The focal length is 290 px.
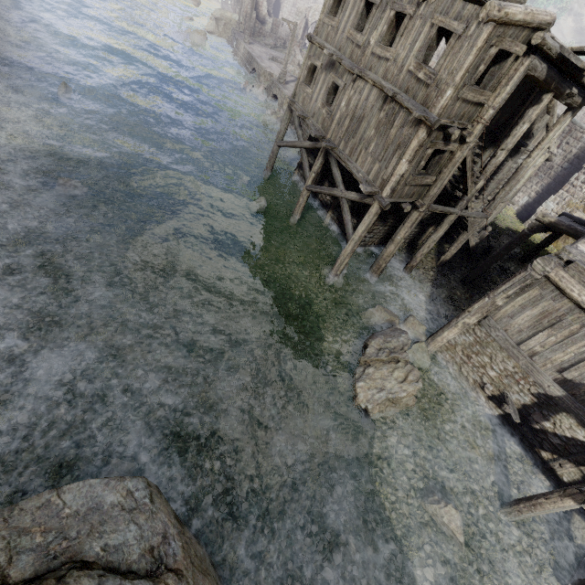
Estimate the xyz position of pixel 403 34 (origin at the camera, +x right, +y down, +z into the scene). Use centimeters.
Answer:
(375, -872, 988)

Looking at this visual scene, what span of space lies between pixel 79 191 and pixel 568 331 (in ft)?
59.9

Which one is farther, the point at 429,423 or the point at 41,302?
the point at 429,423

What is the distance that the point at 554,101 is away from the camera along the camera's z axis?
1318cm

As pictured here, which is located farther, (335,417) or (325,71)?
(325,71)

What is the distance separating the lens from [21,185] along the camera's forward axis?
1148 cm

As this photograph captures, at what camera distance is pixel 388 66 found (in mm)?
10477

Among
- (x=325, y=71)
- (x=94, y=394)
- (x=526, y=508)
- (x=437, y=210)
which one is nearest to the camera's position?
(x=94, y=394)

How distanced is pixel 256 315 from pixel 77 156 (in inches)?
481

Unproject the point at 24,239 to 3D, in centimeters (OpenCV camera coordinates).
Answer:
(-911, -182, 993)

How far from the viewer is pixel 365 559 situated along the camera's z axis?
23.0 feet

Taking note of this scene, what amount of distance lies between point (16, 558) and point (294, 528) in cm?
520

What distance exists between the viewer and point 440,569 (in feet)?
23.9

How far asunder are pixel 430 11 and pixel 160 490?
1488 cm

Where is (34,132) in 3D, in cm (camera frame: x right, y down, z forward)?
(-1247, -770, 1412)

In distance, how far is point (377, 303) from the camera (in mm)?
13586

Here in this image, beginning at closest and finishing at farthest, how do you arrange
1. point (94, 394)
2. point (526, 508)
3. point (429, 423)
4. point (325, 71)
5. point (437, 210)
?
point (94, 394), point (526, 508), point (429, 423), point (437, 210), point (325, 71)

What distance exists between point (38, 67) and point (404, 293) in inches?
1056

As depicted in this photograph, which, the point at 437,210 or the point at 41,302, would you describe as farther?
the point at 437,210

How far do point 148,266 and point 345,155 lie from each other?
9.24m

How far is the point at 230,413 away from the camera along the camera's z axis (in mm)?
8398

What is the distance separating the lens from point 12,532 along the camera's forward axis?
180 inches

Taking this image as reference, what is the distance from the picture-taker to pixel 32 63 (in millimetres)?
18828
